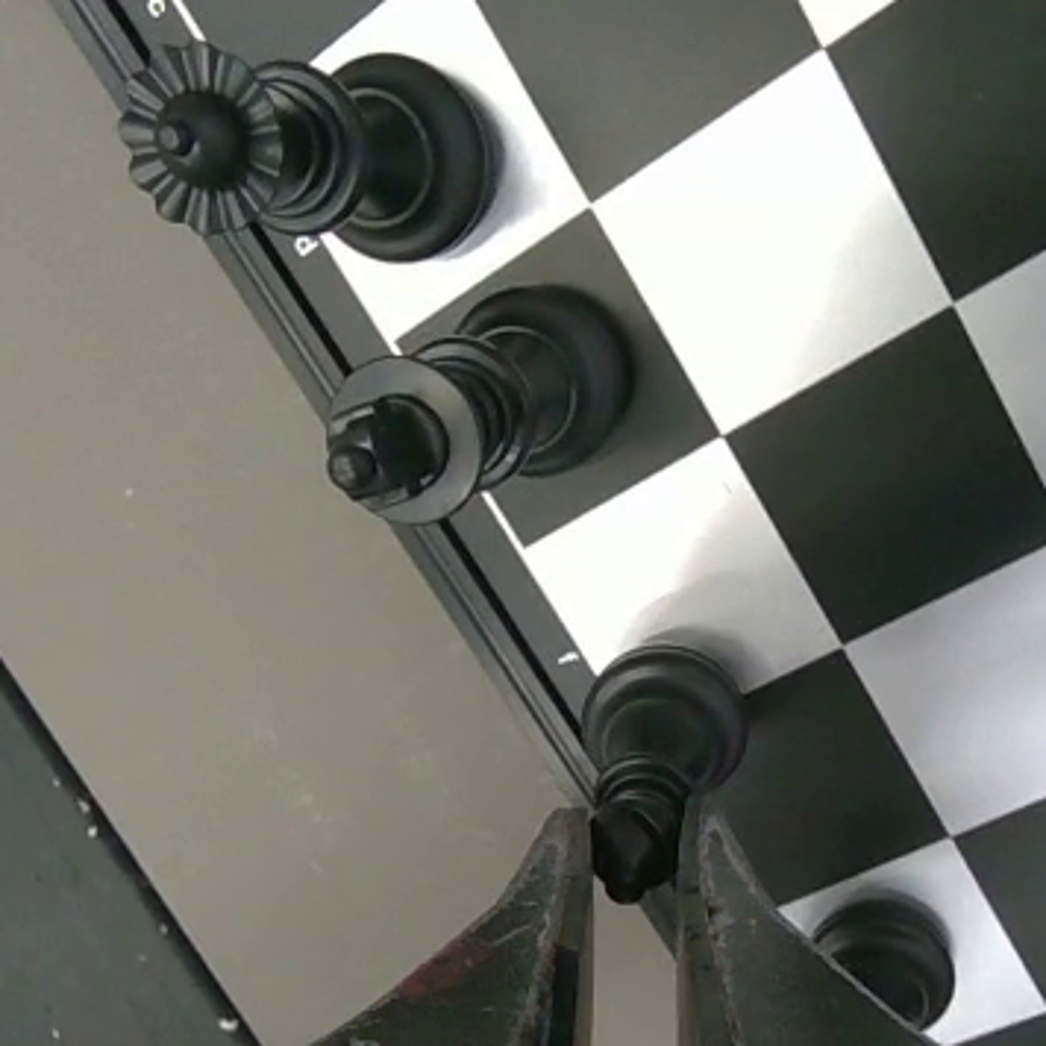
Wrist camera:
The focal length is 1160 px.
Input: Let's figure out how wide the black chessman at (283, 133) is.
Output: 0.7 inches
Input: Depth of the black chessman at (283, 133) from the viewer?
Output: 4.6 inches
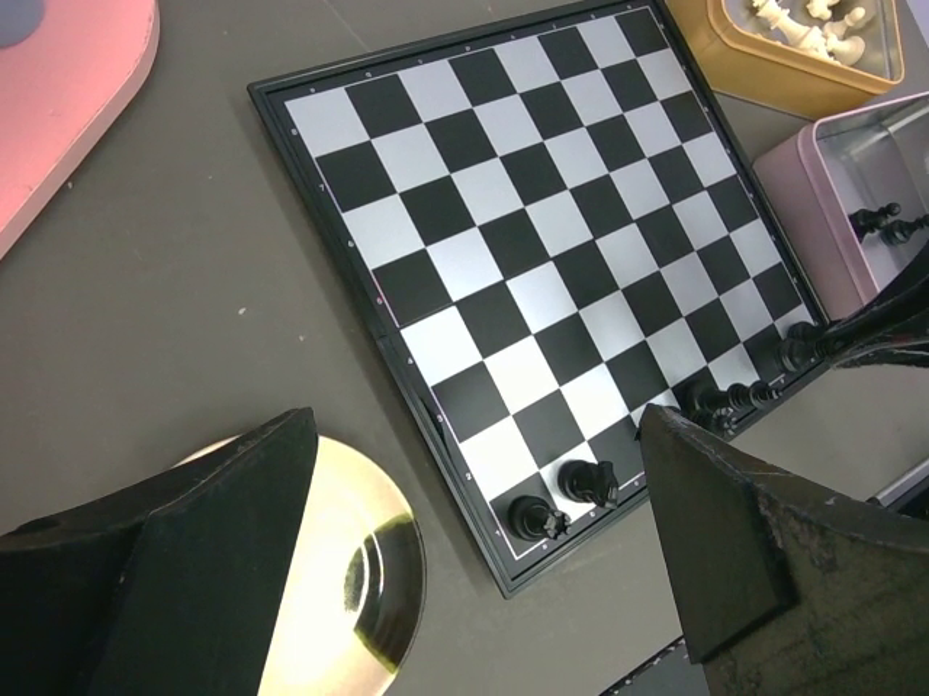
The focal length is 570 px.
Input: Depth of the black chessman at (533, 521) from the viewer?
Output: 12.0 inches
